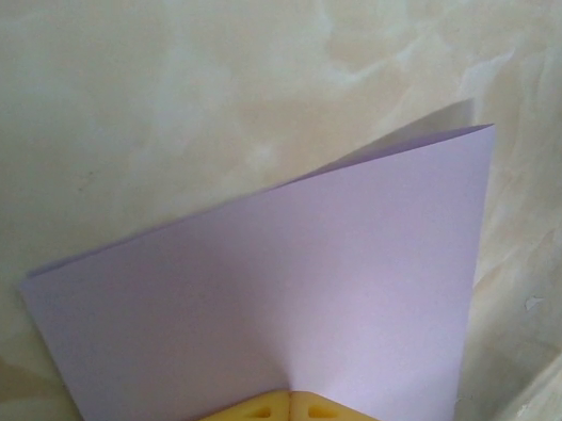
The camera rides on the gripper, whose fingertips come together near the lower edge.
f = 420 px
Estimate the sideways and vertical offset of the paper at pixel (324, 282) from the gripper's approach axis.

right 7 mm; up 30 mm

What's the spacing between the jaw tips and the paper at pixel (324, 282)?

31 mm

